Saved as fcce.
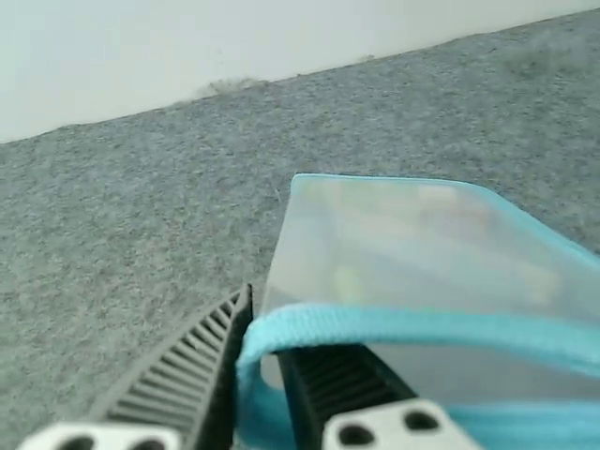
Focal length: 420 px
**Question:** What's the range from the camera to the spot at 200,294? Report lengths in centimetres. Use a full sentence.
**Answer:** From the viewpoint of this photo, the spot at 200,294 is 23.0 centimeters away.

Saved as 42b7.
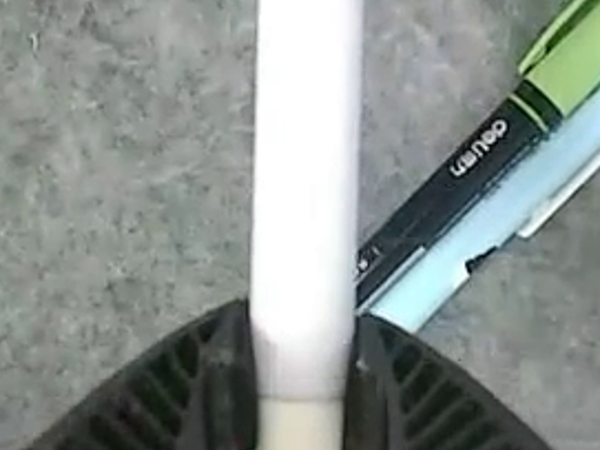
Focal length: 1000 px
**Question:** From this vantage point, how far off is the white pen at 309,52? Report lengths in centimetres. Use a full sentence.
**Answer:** From the lens, the white pen at 309,52 is about 12.0 centimeters away.

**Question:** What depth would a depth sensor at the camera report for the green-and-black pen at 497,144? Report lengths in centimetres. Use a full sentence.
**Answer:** The camera sees the green-and-black pen at 497,144 at a depth of 20.4 centimeters.

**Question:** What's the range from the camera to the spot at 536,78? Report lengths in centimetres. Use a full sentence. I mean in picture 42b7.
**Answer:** The distance between the lens and the spot at 536,78 is 20.1 centimeters.

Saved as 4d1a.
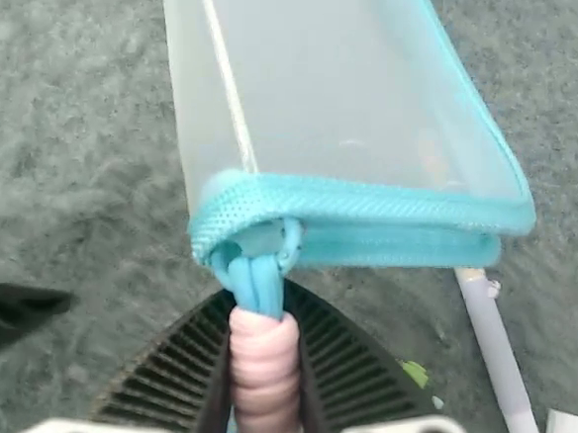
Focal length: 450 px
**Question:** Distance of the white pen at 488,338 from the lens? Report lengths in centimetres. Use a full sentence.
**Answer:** From the look of it, the white pen at 488,338 is 19.2 centimeters from the camera.

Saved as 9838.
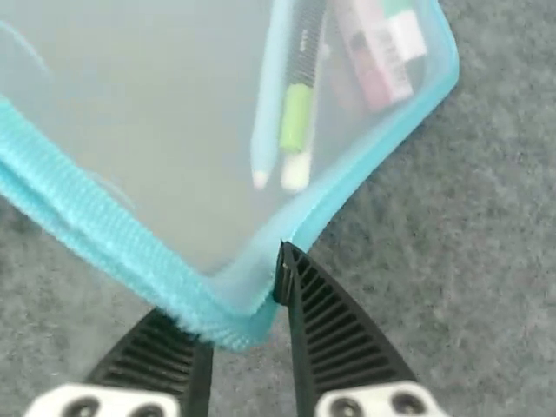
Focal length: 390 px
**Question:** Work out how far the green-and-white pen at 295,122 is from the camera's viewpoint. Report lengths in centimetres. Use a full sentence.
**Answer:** The camera is separated from the green-and-white pen at 295,122 by 19.2 centimeters.

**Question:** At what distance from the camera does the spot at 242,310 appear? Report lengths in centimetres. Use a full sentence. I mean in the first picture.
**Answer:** Relative to the camera, the spot at 242,310 sits at a depth of 11.4 centimeters.

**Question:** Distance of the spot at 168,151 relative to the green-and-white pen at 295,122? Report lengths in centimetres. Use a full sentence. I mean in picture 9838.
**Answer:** Taking depth into account, the green-and-white pen at 295,122 and the spot at 168,151 are 6.2 centimeters apart.

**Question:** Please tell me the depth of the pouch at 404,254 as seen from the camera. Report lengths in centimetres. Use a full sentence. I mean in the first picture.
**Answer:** The distance between the lens and the pouch at 404,254 is 22.0 centimeters.

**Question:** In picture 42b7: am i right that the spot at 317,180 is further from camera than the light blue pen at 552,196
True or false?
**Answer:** false

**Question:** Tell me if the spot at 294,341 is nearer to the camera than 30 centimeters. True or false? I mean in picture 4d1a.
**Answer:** true

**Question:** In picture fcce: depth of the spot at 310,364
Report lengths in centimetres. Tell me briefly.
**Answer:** The spot at 310,364 is at a depth of 9.4 centimeters.

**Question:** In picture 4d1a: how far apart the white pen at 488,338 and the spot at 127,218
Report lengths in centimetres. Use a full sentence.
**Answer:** Measured point to point, the white pen at 488,338 and the spot at 127,218 are 16.7 centimeters apart.

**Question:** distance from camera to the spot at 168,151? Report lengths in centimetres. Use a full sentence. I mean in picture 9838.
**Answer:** The spot at 168,151 appears at a camera distance of 17.7 centimeters.

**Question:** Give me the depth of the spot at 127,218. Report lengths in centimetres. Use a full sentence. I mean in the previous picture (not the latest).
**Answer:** Relative to the camera, the spot at 127,218 sits at a depth of 20.0 centimeters.

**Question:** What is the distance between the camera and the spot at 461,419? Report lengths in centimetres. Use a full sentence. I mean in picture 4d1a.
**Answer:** The camera is separated from the spot at 461,419 by 18.8 centimeters.

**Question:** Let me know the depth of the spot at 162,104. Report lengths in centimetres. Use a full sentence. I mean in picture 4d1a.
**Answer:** Measured from the camera, the spot at 162,104 is 21.6 centimeters away.

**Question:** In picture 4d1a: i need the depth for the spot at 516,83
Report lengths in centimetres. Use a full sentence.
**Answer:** In camera coordinates, the spot at 516,83 has a depth of 23.6 centimeters.

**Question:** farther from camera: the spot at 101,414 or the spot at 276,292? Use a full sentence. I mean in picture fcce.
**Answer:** Given the spot at 101,414 and the spot at 276,292, the farther one from the lens is the spot at 276,292.

